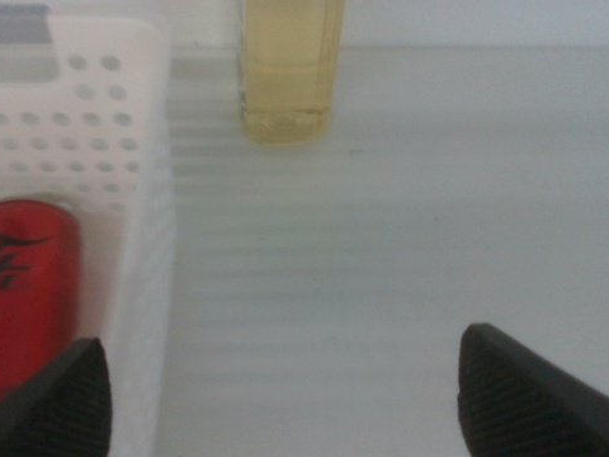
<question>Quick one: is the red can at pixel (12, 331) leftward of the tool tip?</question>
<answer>yes</answer>
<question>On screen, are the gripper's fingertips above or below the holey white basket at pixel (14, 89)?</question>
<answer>below</answer>
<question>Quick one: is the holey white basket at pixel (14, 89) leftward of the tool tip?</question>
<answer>yes</answer>
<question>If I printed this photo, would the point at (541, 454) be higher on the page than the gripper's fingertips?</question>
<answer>no</answer>
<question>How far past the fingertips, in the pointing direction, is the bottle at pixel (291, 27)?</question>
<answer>26.3cm</answer>
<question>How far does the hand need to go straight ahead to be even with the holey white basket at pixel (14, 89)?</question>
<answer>18.1cm</answer>
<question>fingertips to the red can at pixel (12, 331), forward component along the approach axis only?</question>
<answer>12.9cm</answer>
